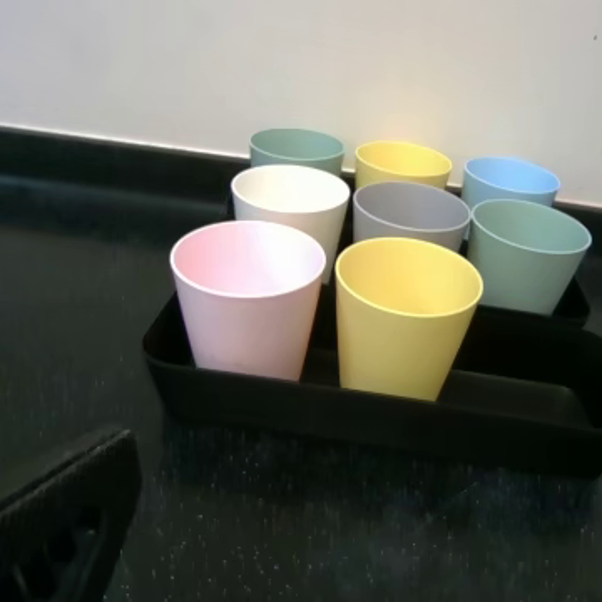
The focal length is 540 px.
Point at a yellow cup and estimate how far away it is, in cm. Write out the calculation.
Pixel: (410, 285)
Endpoints: (391, 393), (415, 239)
Apparent size = √((415 − 391)² + (393 − 239)²) = 156 px
Physical size ≈ 8.8 cm
Distance = focal length × physical size ÷ apparent size = 540 × 8.8 ÷ 156 = 30.5 cm
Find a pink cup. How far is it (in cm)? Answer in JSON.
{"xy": [248, 265], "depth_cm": 31.1}
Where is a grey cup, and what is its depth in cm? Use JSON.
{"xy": [403, 209], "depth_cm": 38.9}
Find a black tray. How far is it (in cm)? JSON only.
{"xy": [571, 428], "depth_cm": 26.4}
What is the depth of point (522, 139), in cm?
48.6
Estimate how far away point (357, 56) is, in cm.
46.6
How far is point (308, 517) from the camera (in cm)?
25.5
